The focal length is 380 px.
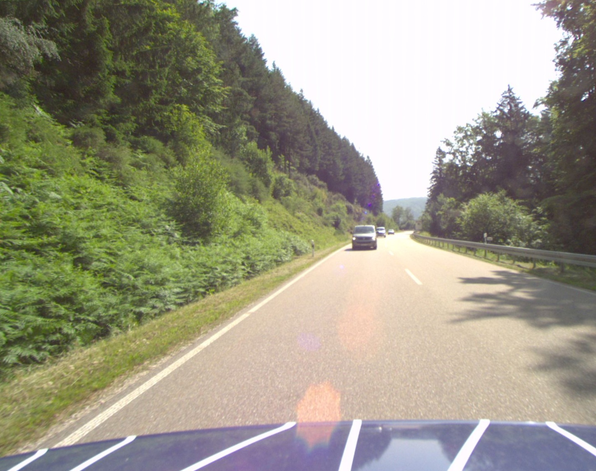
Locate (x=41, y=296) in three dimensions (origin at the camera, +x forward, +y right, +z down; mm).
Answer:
(7252, -4254, 1049)

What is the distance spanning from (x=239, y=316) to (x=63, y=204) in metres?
5.04

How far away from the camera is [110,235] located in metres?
10.8

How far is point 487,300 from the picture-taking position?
8016mm

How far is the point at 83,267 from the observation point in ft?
29.0

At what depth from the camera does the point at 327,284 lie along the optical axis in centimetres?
1161

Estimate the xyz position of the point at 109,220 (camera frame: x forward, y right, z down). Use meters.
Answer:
(11.75, -5.18, -0.43)

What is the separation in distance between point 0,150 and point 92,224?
2510 mm

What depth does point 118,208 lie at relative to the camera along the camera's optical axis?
12.8m

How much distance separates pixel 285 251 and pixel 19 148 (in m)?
13.8

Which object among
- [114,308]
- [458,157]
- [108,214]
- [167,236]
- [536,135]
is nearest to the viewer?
[114,308]

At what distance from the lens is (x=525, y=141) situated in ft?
183

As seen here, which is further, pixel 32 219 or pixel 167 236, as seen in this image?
pixel 167 236

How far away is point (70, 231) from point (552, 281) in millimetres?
12320

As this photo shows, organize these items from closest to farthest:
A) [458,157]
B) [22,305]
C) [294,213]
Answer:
1. [22,305]
2. [294,213]
3. [458,157]

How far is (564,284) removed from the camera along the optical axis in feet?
31.2

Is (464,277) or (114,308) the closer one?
(114,308)

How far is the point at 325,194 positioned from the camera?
79.3 meters

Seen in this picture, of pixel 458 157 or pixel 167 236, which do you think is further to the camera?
pixel 458 157

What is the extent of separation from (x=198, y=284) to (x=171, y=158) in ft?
42.3

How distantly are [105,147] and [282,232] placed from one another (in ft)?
48.3

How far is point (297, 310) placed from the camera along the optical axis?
8.20 meters

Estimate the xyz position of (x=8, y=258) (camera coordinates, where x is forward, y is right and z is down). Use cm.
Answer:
(778, -510, 41)
